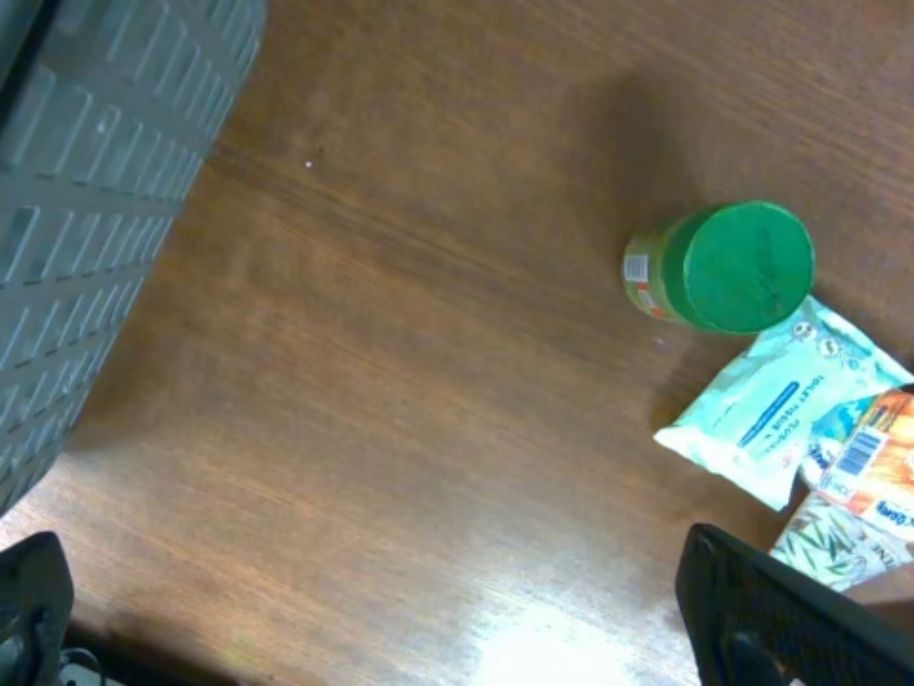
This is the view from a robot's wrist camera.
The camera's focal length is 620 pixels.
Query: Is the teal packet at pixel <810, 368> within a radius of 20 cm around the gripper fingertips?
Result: no
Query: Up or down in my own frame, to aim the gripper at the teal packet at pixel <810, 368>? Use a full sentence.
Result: In the end effector's frame, the vertical direction toward the teal packet at pixel <810, 368> is down.
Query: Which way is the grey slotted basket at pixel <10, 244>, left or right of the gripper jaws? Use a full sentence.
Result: Horizontally, the grey slotted basket at pixel <10, 244> is offset from the gripper to the left.
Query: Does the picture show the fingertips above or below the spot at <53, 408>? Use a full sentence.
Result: In the picture, the fingertips are below the spot at <53, 408>.
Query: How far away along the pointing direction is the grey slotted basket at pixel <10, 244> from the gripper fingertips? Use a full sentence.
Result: In the gripper's forward direction, the gap from the tips to the grey slotted basket at pixel <10, 244> measures 9.9 cm.
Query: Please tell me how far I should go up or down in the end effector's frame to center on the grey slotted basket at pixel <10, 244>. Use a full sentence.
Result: The vertical component of the grey slotted basket at pixel <10, 244>'s offset from the gripper axis, in the wrist image, is 2.0 cm up.
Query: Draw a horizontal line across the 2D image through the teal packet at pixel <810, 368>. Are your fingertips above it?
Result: No.
